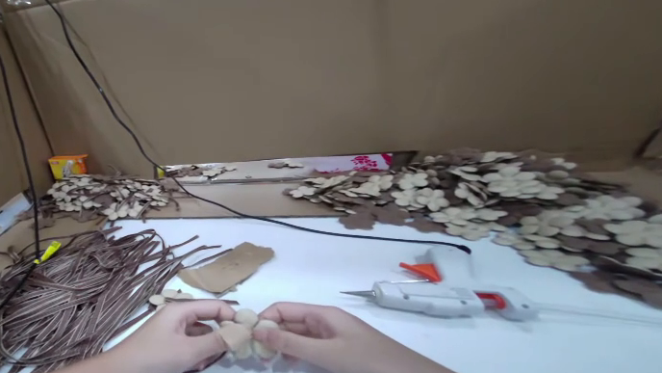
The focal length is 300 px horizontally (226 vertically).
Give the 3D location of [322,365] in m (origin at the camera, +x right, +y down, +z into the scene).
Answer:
(0.000, 0.152, 0.209)

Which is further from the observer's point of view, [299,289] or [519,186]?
[519,186]

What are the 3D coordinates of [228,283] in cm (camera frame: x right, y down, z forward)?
(-9.8, 14.3, 33.1)

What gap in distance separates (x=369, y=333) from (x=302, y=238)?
228mm

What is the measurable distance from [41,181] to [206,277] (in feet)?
1.477

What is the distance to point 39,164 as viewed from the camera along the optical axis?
0.443 m

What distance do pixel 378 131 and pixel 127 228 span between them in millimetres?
494

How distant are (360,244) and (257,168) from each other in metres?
0.373

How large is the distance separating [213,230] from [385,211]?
25.1cm

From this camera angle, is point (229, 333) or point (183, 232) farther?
point (183, 232)

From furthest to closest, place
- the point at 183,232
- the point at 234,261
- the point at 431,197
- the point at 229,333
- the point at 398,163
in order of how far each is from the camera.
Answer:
the point at 398,163
the point at 431,197
the point at 183,232
the point at 234,261
the point at 229,333

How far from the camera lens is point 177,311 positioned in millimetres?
204

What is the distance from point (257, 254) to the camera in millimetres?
396

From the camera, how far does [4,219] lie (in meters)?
0.366

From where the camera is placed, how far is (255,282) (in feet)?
1.127

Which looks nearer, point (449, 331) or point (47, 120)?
point (449, 331)

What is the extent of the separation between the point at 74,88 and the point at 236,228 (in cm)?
43.5

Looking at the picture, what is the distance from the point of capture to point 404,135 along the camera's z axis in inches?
26.80

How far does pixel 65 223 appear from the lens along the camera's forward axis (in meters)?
0.382

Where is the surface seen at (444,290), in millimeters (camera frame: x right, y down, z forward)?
(94, 127, 357)

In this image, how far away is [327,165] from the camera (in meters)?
0.740

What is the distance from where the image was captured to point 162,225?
0.439 meters

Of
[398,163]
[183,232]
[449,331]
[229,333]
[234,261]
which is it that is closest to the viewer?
[229,333]
